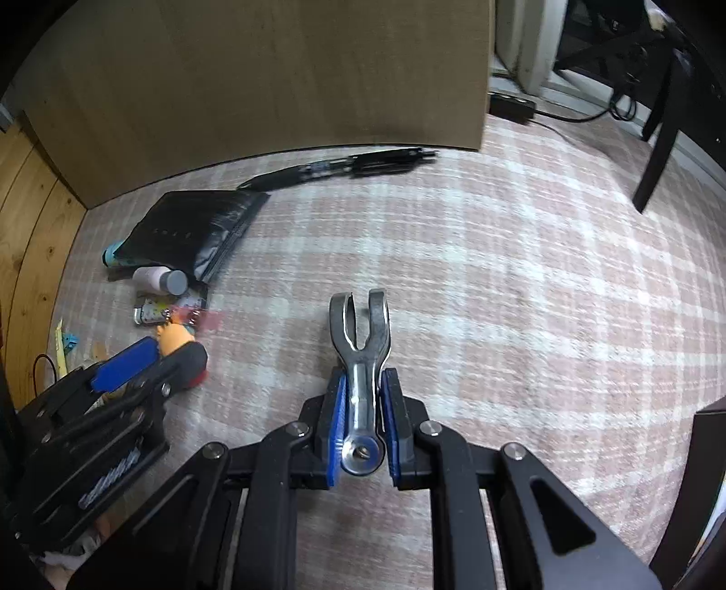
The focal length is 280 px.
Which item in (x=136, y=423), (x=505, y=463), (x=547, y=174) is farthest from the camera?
(x=547, y=174)

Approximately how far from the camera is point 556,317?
5.53 inches

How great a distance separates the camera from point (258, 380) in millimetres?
163

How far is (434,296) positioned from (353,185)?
100mm

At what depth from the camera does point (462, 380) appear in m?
0.142

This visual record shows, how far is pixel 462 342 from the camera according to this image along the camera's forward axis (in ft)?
0.485

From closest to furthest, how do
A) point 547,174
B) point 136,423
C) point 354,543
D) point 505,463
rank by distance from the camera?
point 505,463 < point 136,423 < point 354,543 < point 547,174

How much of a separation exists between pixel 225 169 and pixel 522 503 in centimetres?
30.6

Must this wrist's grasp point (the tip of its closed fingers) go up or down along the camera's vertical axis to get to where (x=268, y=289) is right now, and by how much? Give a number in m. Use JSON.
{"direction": "up", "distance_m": 0.046}

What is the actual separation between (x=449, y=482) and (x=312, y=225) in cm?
17.2

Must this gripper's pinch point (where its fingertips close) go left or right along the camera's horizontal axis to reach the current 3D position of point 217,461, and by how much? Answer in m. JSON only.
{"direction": "left", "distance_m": 0.040}

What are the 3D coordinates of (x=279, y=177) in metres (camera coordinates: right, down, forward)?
(-0.066, -0.101, 0.200)

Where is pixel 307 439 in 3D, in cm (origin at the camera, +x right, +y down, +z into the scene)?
(-1.6, 4.0, 7.5)

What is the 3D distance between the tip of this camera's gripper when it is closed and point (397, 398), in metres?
0.036

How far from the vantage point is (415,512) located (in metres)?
0.125

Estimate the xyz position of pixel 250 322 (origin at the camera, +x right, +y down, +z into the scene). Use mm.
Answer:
(-74, 12, 175)

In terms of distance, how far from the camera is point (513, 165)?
0.173 meters

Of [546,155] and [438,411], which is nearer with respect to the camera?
[438,411]

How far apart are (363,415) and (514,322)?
0.341ft

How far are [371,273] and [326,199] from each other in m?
0.068

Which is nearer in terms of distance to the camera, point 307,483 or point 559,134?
point 307,483

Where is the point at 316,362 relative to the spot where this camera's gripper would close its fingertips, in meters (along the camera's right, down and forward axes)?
(-0.028, -0.002, 0.031)

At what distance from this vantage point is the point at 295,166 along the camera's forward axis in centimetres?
19.7

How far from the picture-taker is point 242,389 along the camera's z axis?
16.3 centimetres

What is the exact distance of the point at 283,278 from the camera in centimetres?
17.9
